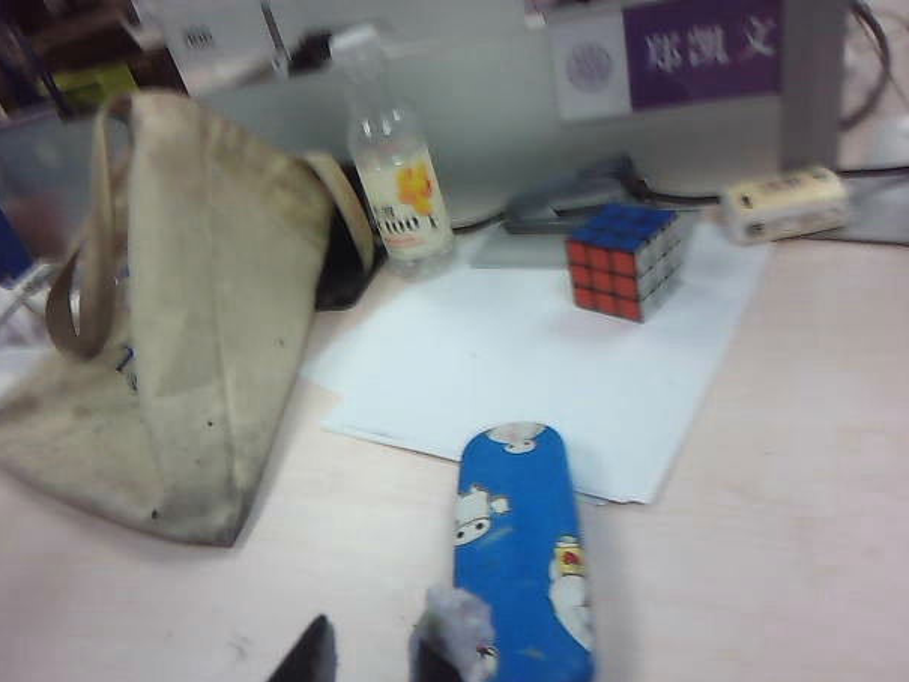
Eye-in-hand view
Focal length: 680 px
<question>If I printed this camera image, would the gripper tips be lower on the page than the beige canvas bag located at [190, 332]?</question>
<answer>yep</answer>
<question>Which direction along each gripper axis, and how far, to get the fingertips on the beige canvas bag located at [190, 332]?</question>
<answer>left by 17.1 centimeters, down by 15.3 centimeters, forward by 35.1 centimeters</answer>
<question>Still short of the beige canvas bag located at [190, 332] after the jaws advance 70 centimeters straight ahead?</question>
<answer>nope</answer>
